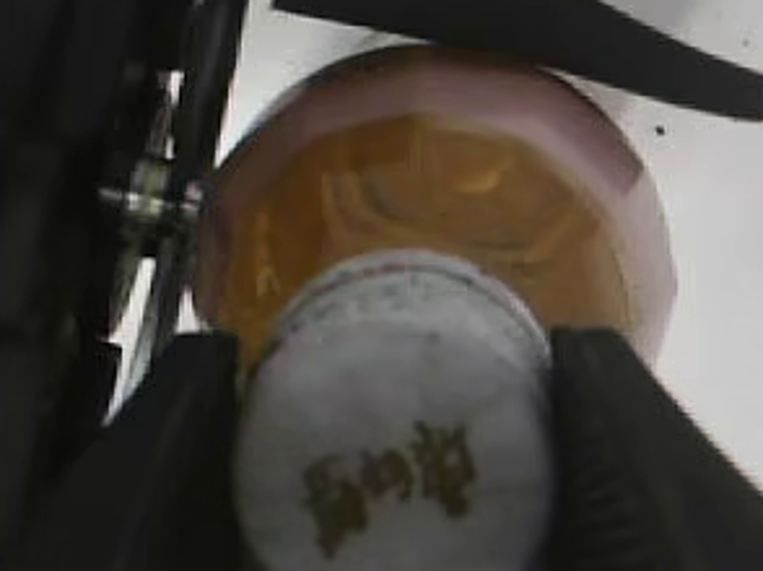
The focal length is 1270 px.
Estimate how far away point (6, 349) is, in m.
0.140
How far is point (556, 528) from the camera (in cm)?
10.9
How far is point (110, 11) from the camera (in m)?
0.143
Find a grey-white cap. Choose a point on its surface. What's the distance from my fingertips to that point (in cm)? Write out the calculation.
Where the fingertips would meet: pixel (399, 431), depth ~ 12.1 cm
Grey-white cap: pixel (395, 465), depth ~ 10.6 cm
Forward = object depth - fingertip depth = 10.6 - 12.1 = -1.5 cm
Right of the fingertips ~ 0.0 cm
Down from the fingertips ~ 0.0 cm
Total distance = sqrt(forward**2 + right**2 + down**2) = sqrt((-1.5)**2 + 0.0**2 + 0.0**2) = 1.5 cm
